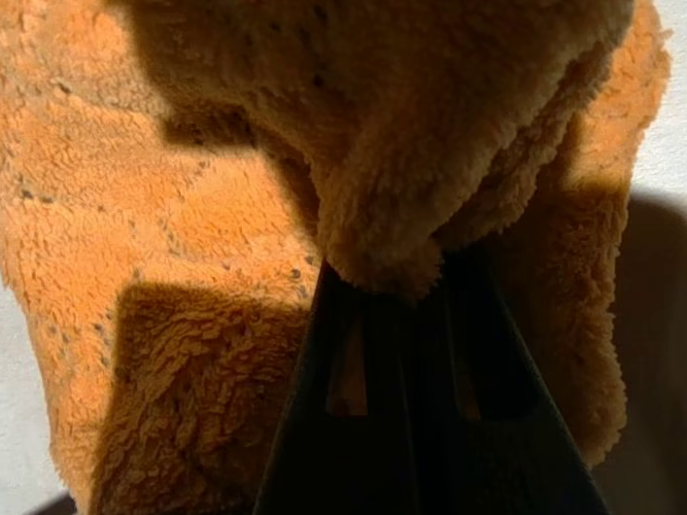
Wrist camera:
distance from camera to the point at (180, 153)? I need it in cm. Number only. 11.7
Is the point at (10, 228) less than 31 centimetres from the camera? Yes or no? yes
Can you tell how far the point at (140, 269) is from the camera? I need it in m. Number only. 0.124
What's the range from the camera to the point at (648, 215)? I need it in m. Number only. 0.141
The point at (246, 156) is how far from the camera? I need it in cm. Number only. 11.7
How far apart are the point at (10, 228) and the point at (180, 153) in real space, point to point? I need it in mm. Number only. 39
